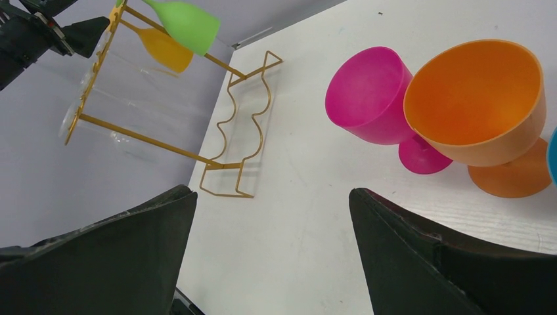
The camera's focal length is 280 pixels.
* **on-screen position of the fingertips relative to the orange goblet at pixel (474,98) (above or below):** Below
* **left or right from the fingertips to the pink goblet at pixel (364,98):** Right
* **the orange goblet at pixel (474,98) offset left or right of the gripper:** Right: 17.2 centimetres
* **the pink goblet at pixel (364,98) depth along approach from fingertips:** 17.1 centimetres
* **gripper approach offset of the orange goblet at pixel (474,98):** 11.1 centimetres
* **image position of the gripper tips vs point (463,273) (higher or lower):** Higher
